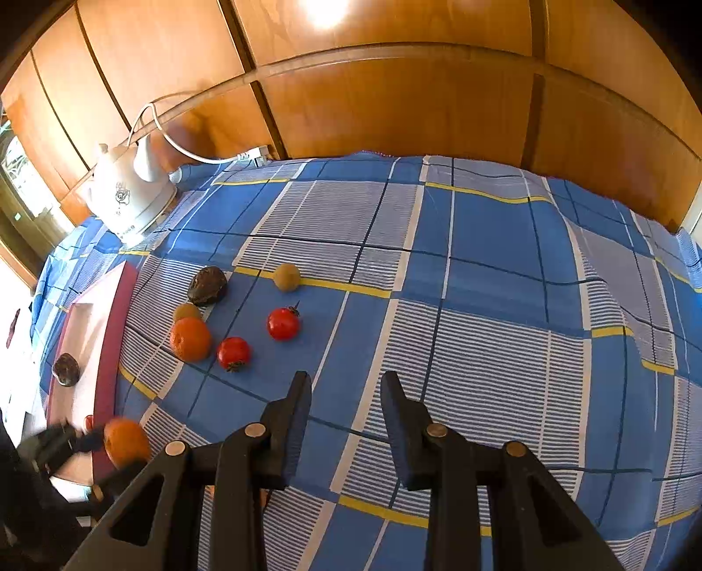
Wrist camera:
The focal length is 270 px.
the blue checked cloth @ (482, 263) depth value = 21.2cm
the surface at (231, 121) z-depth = 35.0cm
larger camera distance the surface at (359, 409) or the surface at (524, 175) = The surface at (524, 175)
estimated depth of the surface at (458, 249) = 22.4cm
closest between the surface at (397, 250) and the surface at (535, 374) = The surface at (535, 374)
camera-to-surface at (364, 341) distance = 19.8cm
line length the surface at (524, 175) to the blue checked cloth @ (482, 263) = 17.5cm
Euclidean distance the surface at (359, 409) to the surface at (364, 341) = 5.1cm
